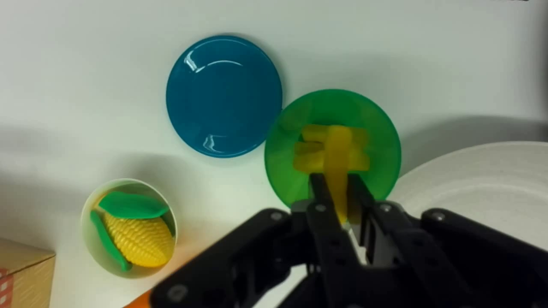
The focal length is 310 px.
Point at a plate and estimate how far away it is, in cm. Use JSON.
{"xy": [223, 93], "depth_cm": 25.8}
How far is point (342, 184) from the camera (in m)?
0.16
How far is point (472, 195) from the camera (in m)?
0.24
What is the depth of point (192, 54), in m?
0.26
